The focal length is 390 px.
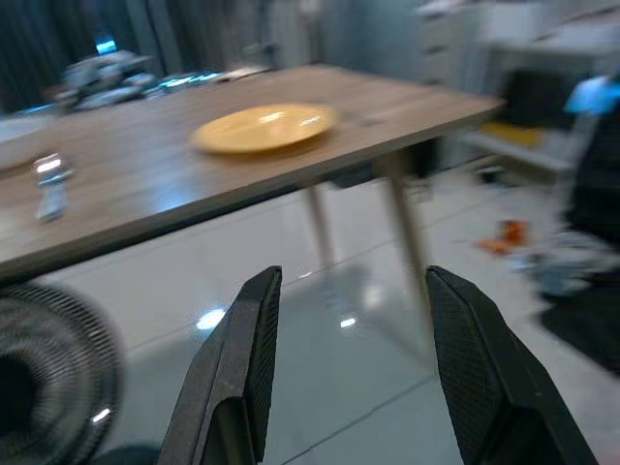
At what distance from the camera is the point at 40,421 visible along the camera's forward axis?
1.898 feet

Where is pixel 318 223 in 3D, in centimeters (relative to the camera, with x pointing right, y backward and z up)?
(2.0, -124.2, 2.3)

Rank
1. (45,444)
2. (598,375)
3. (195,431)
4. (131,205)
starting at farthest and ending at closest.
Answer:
(598,375)
(45,444)
(131,205)
(195,431)

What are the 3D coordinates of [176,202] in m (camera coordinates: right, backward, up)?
(-0.150, -0.429, 0.030)

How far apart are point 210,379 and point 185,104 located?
887mm

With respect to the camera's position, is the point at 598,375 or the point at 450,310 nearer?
the point at 450,310

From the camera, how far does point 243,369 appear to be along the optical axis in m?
0.071

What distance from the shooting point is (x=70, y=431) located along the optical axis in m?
0.603

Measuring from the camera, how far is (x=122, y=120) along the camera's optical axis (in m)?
0.815

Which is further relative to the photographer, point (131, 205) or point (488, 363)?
point (131, 205)

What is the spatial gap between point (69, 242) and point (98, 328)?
1.101 feet

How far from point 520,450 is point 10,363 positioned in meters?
0.713

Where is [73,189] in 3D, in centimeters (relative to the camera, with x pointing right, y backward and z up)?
(-31.3, -50.5, 5.4)

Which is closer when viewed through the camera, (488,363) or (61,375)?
(488,363)

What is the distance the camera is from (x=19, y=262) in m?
0.376

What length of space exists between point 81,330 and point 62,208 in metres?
0.276

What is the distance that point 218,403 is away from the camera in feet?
0.214

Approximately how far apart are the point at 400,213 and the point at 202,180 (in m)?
0.403

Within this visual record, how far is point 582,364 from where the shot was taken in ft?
3.155

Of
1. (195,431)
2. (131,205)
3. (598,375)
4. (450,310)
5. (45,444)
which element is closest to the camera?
(195,431)

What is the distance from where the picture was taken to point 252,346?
0.075m

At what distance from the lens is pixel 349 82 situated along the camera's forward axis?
0.823 metres

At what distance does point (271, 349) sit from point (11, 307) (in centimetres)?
67.2
